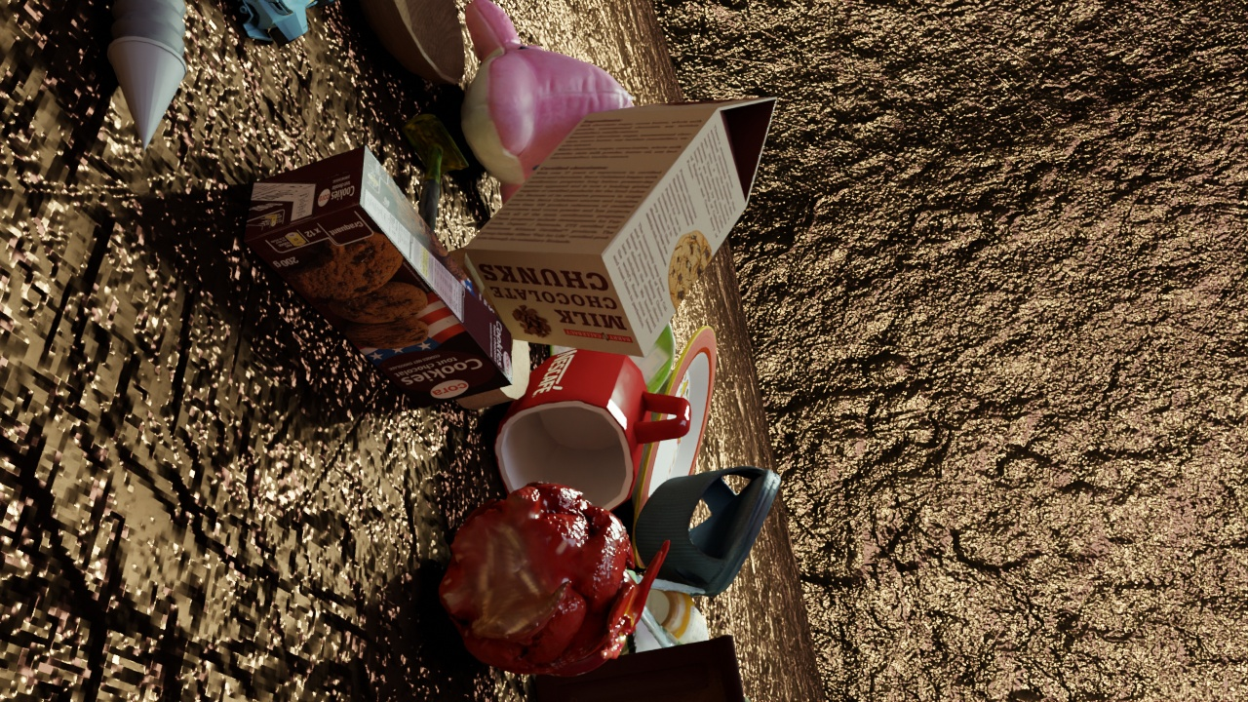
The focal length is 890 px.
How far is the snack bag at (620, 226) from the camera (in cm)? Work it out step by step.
Opposite edges: (750, 98), (537, 343)
Actual size ≈ 19.6 cm
Size in pixels = √((750 − 537)² + (343 − 98)²) = 325 px
Distance from the camera = focal length × actual size / size in pixels = 890 × 19.6 / 325 = 53.7 cm
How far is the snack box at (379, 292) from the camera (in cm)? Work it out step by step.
Opposite edges: (289, 171), (465, 396)
Actual size ≈ 12.9 cm
Size in pixels = √((465 − 289)² + (396 − 171)²) = 286 px
Distance from the camera = focal length × actual size / size in pixels = 890 × 12.9 / 286 = 40.1 cm
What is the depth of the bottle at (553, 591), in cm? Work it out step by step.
Opposite edges: (452, 543), (638, 620)
Actual size ≈ 9.9 cm
Size in pixels = √((638 − 452)² + (620 − 543)²) = 201 px
Distance from the camera = focal length × actual size / size in pixels = 890 × 9.9 / 201 = 43.8 cm
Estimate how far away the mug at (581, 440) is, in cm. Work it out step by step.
Opposite edges: (499, 430), (689, 430)
Actual size ≈ 12.1 cm
Size in pixels = 689 − 499 = 190 px
Distance from the camera = focal length × actual size / size in pixels = 890 × 12.1 / 190 = 56.7 cm
